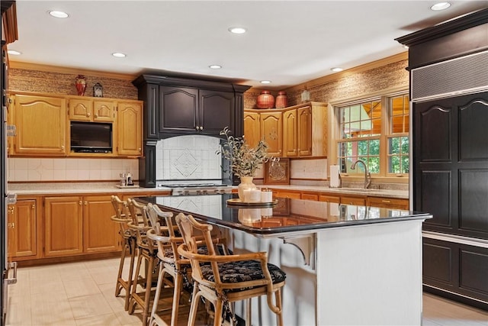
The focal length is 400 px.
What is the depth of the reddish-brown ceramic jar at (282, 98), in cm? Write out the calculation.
Opposite edges: (281, 90), (281, 108)
Physical size ≈ 29.4 cm
Size in pixels = 108 - 90 = 18 px
Distance from the camera = focal length * physical size / size in pixels = 400 * 29.4 / 18 = 653.3 cm
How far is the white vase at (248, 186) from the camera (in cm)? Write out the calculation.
Opposite edges: (243, 176), (243, 201)
Physical size ≈ 19.7 cm
Size in pixels = 201 - 176 = 25 px
Distance from the camera = focal length * physical size / size in pixels = 400 * 19.7 / 25 = 315.2 cm
